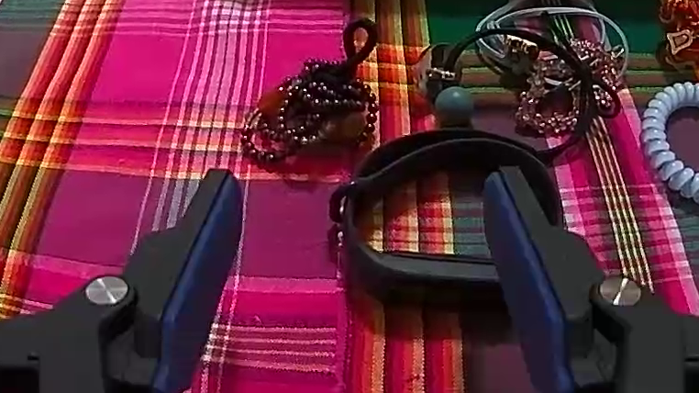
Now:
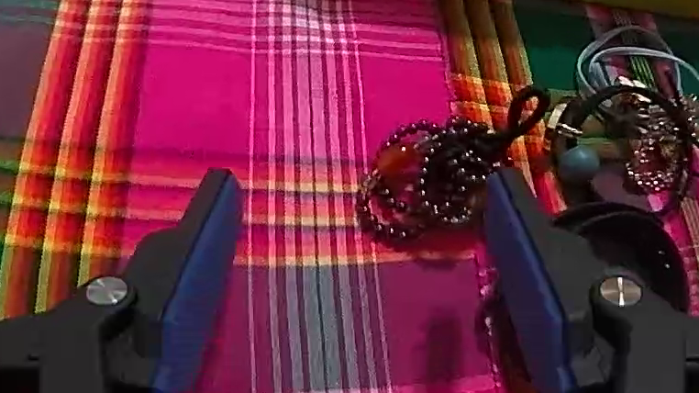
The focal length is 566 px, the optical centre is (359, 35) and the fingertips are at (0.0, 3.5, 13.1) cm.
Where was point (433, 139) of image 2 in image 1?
[297, 79]
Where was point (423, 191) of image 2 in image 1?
[286, 120]
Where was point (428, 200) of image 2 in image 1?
[289, 127]
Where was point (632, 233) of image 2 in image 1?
[492, 161]
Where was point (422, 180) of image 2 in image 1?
[285, 111]
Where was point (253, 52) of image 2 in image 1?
[187, 35]
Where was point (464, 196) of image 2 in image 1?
[318, 122]
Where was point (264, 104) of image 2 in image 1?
[187, 69]
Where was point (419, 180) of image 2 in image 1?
[284, 112]
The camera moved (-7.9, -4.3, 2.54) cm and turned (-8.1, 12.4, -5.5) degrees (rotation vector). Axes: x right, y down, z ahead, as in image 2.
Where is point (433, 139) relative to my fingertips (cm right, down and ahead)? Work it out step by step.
In image 1: (297, 79)
Lens distortion: small
Without the rotation = (297, 79) rotated by (8.1, -12.4, 5.5) degrees = (168, -14)
Parallax in x = 168 − 433 = -265 px
Pixels from centre = 168 − 359 = -191 px
Depth = (focal length × move right − pixels from centre × move ahead) ÷ parallax = (566 × (-7.9) − (-191) × 2.54) ÷ (-265) = (-4471.4 − (-485.14)) ÷ (-265) = -3986.26 ÷ (-265) = 15.0 cm
Right of the camera = (x − centre x) × depth ÷ focal length = (433 − 359) × 15.0 ÷ 566 = 2.0 cm
Down from the camera = (y − centre y) × depth ÷ focal length = (139 − 35) × 15.0 ÷ 566 = 2.8 cm
From the fingertips = (right, down, depth) − fingertips = (2.0, 2.8, 15.0) − (0.0, 3.5, 13.1) = (2.0, -0.7, 1.9) cm
Between the fingers? no
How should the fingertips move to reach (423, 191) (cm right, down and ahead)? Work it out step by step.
In image 1: (286, 120)
Lens distortion: small
Without the rotation = (286, 120) rotated by (8.1, -12.4, 5.5) degrees = (153, 28)
Parallax in x = 153 − 423 = -270 px
Pixels from centre = 153 − 359 = -206 px
Depth = (focal length × move right − pixels from centre × move ahead) ÷ parallax = (566 × (-7.9) − (-206) × 2.54) ÷ (-270) = (-4471.4 − (-523.24)) ÷ (-270) = -3948.16 ÷ (-270) = 14.6 cm
Right of the camera ≈ 1.7 cm
Down from the camera ≈ 4.2 cm
From the fingertips = (right, down, depth) − fingertips = (1.7, 4.2, 14.6) − (0.0, 3.5, 13.1) = (1.7, 0.7, 1.5) cm
Between the fingers? maybe
